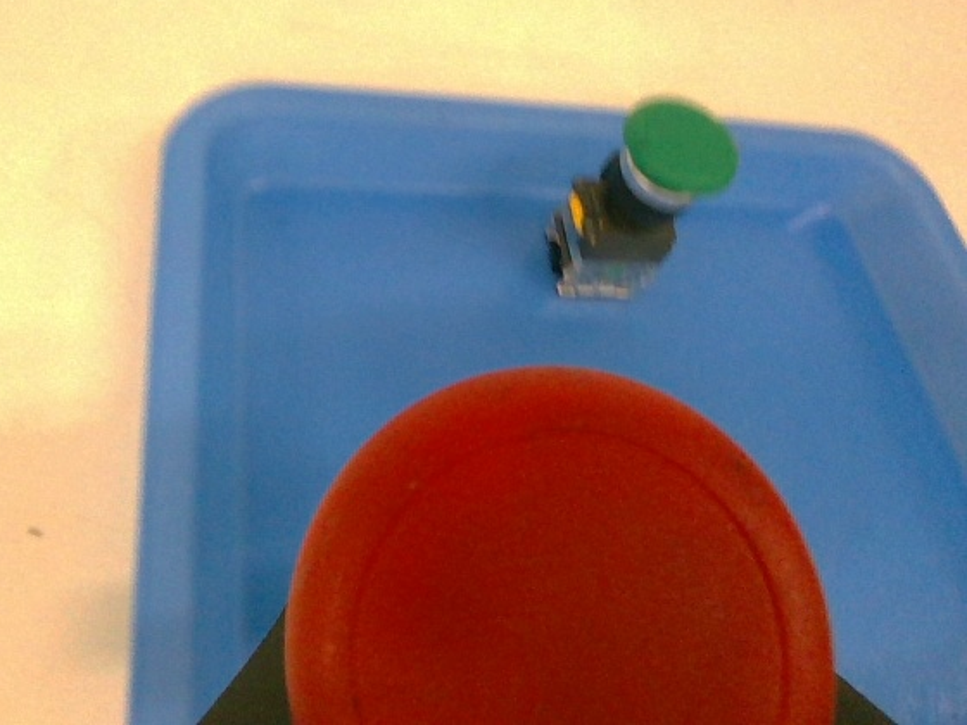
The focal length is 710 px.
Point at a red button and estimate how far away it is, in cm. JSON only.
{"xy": [546, 548], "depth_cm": 6.8}
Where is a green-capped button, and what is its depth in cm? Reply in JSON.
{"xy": [681, 147], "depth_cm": 21.5}
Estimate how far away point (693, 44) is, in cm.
37.4
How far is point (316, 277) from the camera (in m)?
0.249
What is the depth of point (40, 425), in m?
0.207
